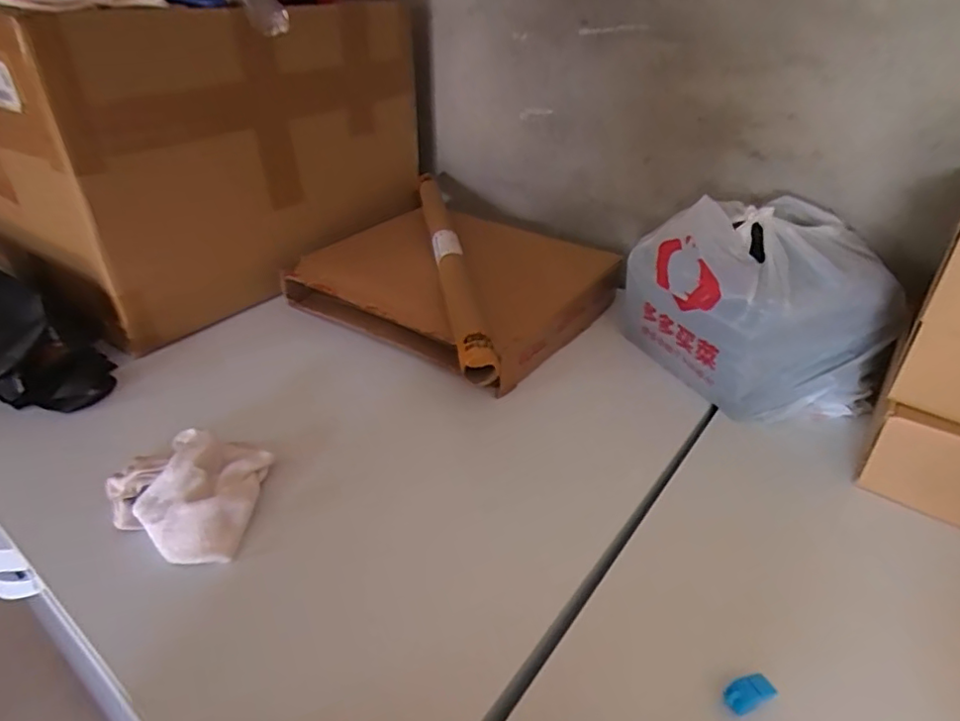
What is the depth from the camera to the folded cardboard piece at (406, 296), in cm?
80.9
